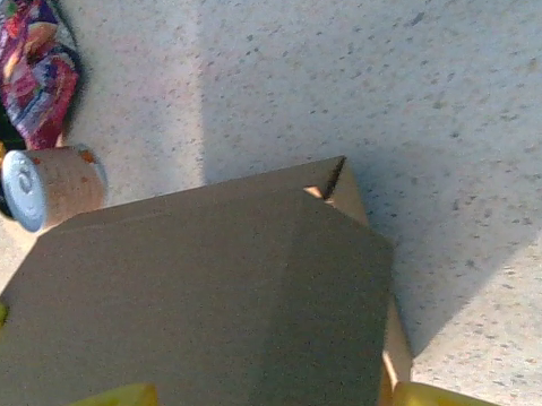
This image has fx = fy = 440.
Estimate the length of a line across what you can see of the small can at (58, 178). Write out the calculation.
True size ≈ 9.8 cm
Opposite edges: (6, 199), (99, 162)
Apparent size = √((99 - 6)² + (199 - 162)²) = 100 px
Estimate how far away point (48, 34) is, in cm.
37.6
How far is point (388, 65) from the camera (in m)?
0.235
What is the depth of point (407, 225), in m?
0.250
